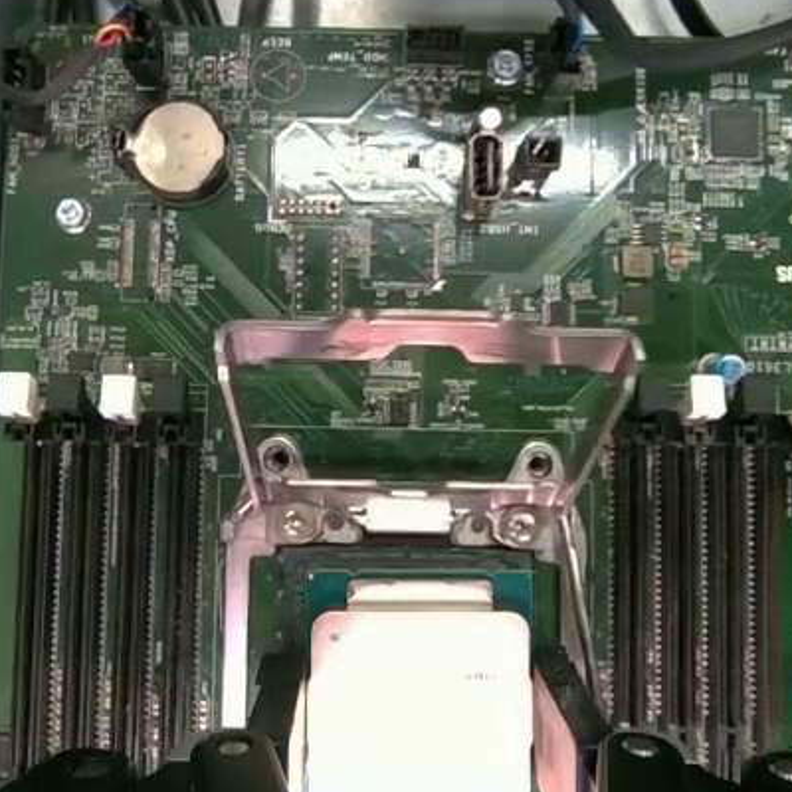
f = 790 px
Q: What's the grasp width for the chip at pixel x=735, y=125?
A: 1.2 cm
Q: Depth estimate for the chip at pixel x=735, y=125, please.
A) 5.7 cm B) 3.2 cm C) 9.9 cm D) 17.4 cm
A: D
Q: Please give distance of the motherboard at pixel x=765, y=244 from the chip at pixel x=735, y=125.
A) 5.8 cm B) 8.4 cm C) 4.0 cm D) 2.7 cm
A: D
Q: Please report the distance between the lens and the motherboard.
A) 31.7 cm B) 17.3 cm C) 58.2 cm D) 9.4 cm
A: B
